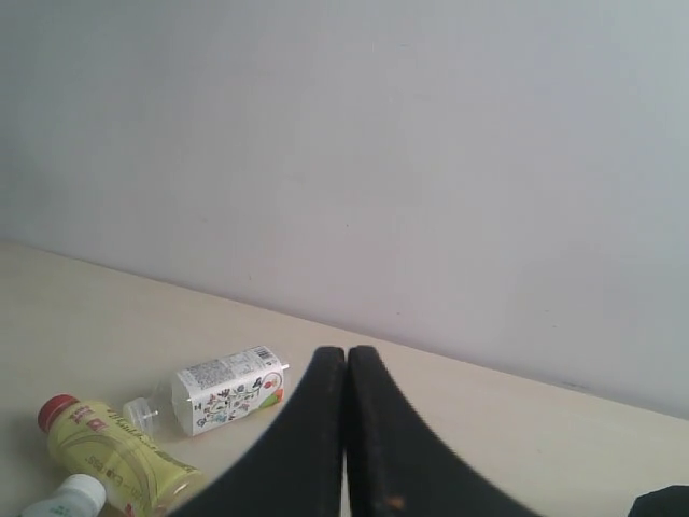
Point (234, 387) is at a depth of 59 cm.
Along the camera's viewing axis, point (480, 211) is 70 cm out.
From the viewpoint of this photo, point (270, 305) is 87 cm away.
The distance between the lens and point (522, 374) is 76 cm.
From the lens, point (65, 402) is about 54 cm away.
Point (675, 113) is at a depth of 59 cm.
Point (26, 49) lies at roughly 85 cm from the camera.
